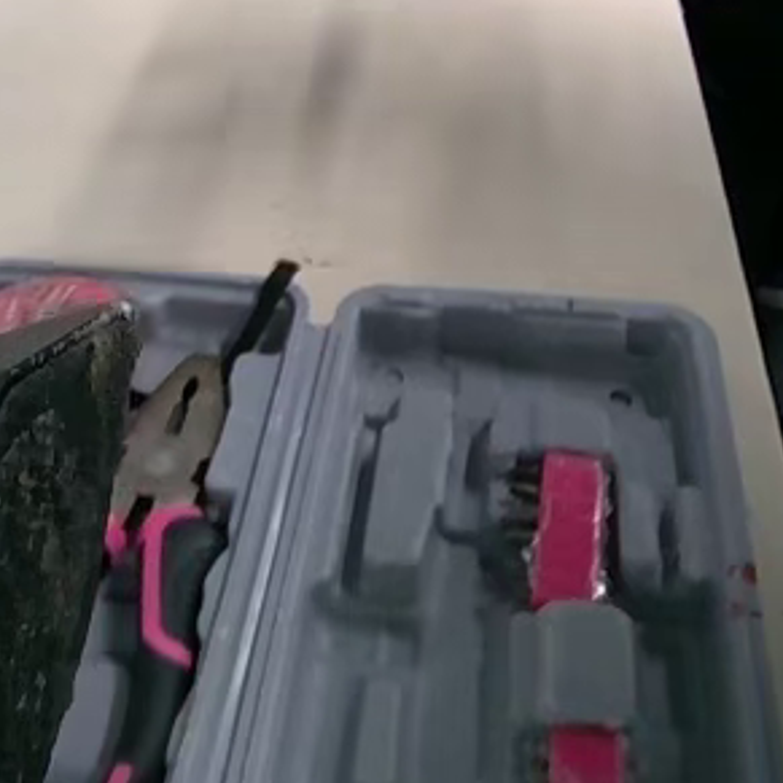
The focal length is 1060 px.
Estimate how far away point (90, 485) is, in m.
0.090
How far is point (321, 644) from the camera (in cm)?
25.0
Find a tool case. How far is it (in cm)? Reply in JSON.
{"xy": [383, 687], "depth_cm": 24.3}
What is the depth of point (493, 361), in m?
0.324
